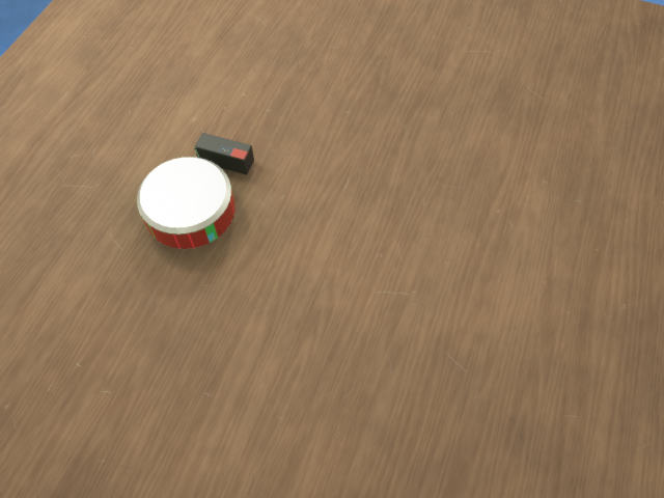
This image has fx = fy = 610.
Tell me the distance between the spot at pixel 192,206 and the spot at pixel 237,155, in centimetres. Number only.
7.5
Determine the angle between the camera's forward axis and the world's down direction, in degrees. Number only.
30
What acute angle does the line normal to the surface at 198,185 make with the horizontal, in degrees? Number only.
90
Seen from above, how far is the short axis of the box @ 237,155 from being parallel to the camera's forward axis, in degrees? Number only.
18
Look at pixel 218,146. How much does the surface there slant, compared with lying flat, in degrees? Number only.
2
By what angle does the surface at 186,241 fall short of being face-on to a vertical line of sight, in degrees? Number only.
90
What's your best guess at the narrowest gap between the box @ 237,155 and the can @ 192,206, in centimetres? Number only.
1.5
